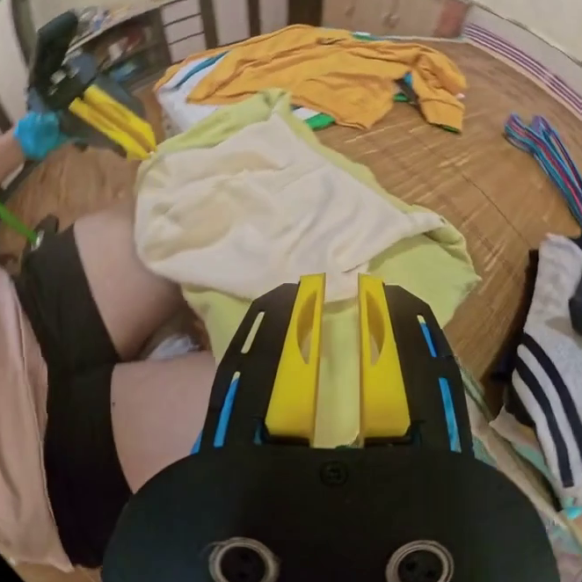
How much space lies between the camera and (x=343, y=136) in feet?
1.364

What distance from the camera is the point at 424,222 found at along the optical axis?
9.85 inches

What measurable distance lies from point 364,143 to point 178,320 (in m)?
0.461

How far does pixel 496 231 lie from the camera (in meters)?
0.321

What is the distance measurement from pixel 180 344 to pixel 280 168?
12.08 inches

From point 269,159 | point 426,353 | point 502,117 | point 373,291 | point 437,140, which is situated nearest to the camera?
point 426,353

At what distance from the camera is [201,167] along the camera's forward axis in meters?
0.311

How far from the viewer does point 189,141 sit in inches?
15.61

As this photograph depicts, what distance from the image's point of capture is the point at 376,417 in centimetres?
6.0

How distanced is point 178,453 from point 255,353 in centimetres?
18.0

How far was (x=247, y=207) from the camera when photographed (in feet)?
0.941

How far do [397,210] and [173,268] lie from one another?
27.5 centimetres

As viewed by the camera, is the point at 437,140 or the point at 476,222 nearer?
the point at 476,222

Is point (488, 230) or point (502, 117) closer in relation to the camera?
point (488, 230)

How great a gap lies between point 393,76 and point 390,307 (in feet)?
2.172

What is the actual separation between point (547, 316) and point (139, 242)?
0.508 meters

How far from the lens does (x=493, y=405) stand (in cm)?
23.3

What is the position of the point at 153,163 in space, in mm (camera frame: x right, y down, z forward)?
(-240, -207, 354)

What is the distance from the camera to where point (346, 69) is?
42.3 centimetres

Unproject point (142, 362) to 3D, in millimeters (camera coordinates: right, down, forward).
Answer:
(-180, 86, 266)

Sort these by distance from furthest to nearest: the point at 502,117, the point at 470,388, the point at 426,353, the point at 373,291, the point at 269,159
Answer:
1. the point at 502,117
2. the point at 269,159
3. the point at 470,388
4. the point at 373,291
5. the point at 426,353

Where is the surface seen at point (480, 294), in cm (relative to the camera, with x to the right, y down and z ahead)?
(27.0, 0.7, 28.5)

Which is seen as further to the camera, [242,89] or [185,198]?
[242,89]
